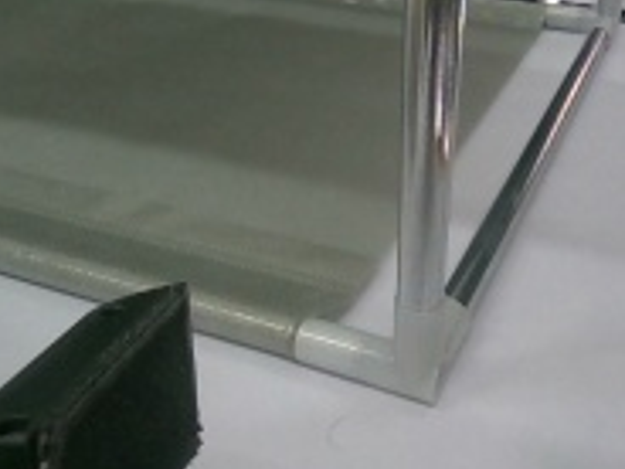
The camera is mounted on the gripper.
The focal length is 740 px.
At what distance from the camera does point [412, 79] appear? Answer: 0.135 m.
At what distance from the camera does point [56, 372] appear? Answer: 0.073 m.
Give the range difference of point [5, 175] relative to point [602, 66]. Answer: -0.071 m.
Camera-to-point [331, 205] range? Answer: 0.239 m.
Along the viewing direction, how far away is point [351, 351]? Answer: 0.170 m.
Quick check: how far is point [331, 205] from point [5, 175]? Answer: 0.112 m.
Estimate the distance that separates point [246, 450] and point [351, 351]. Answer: 0.032 m.
